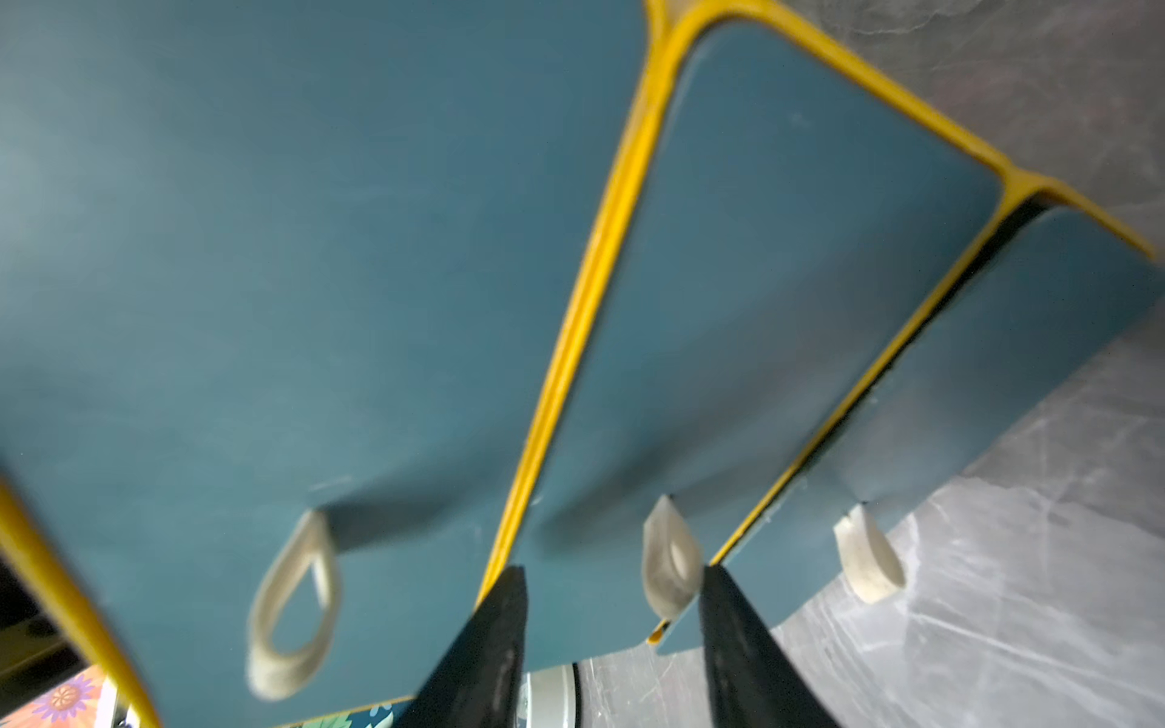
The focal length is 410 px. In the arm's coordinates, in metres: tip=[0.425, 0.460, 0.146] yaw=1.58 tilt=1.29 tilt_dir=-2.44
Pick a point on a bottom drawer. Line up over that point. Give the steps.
Bottom drawer: pixel (870, 554)
Going straight down, the gripper lands at: (934, 569)
Error right in the image ≈ 0.012 m, after correcting for the viewing angle (in raw pixels, the point is left of the landing spot)
Error up in the image ≈ 0.006 m
Image right, in the arm's axes = (cos(yaw), sin(yaw)) = (cos(1.58), sin(1.58)) = (-0.009, 1.000)
Image up, in the arm's axes = (-sin(yaw), cos(yaw)) = (-1.000, -0.009)
Move = error right × image right + error up × image up = 0.012 × (-0.009, 1.000) + 0.006 × (-1.000, -0.009) = (-0.006, 0.012) m
Target = tip + move = (0.425, 0.460) + (-0.006, 0.012) = (0.419, 0.472) m
Distance to move = √((-0.006)² + 0.012²) = 0.013 m
Lined up to begin with (within 0.02 m)? 0.013 < 0.02, so yes
